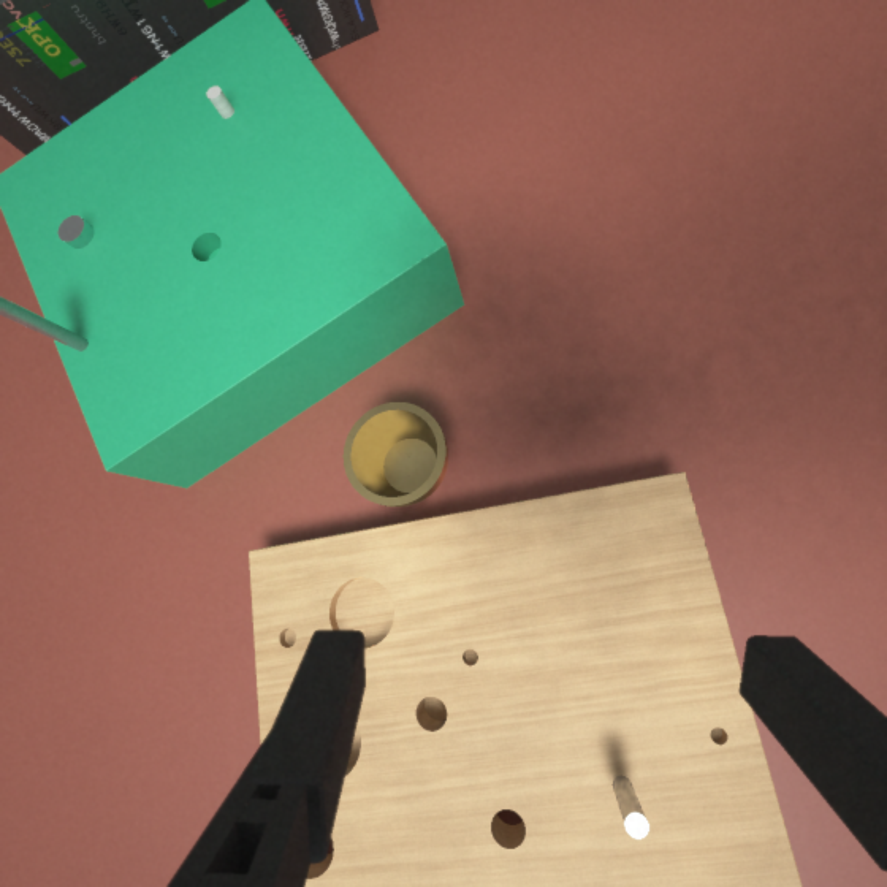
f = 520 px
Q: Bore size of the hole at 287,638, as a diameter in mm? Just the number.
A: 8
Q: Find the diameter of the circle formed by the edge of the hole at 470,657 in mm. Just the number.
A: 7
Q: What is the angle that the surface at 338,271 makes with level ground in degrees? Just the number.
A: 0
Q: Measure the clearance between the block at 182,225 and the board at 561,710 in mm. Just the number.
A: 56
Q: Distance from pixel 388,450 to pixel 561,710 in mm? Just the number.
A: 139
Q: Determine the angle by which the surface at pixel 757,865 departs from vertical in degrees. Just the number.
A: 90
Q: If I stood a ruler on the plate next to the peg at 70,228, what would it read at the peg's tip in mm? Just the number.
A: 6
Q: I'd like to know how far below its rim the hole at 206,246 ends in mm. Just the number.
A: 12
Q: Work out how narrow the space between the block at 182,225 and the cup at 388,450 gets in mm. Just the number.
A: 38
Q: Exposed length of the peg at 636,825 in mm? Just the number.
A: 32
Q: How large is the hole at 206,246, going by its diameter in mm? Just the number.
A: 16
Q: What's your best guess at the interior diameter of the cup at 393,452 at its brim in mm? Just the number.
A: 40
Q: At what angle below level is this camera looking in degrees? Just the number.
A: 73
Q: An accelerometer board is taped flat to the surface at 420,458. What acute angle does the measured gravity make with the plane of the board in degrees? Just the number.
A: 90
